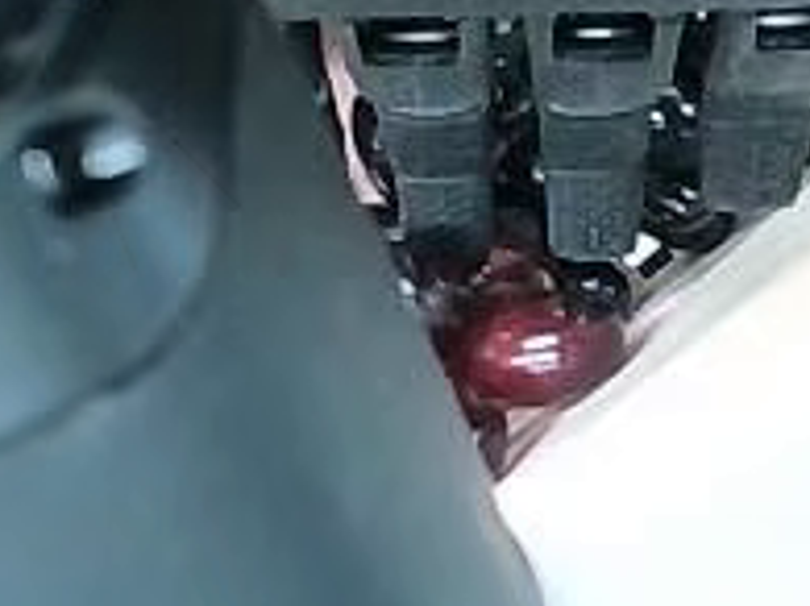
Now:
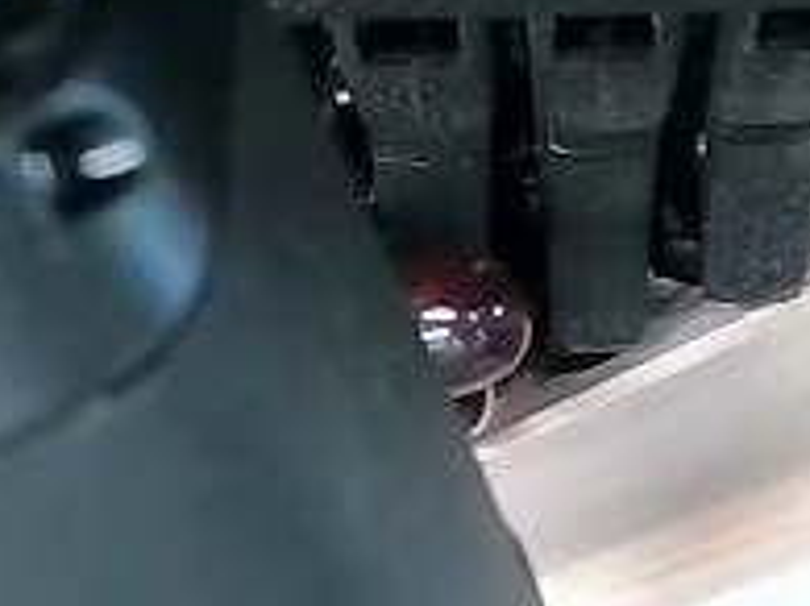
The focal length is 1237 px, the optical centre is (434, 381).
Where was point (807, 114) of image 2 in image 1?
on the gripper
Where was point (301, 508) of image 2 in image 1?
on the gripper
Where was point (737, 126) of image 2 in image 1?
on the gripper
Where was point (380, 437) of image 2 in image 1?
on the gripper
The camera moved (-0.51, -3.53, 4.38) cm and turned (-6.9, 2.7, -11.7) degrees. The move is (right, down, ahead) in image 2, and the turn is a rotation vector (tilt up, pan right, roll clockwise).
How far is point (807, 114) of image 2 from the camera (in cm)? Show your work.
In image 1: it moves with the camera, so can't triangulate
Depth ≈ 11.3 cm
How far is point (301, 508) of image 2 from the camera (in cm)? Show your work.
In image 1: it moves with the camera, so can't triangulate
Depth ≈ 6.1 cm
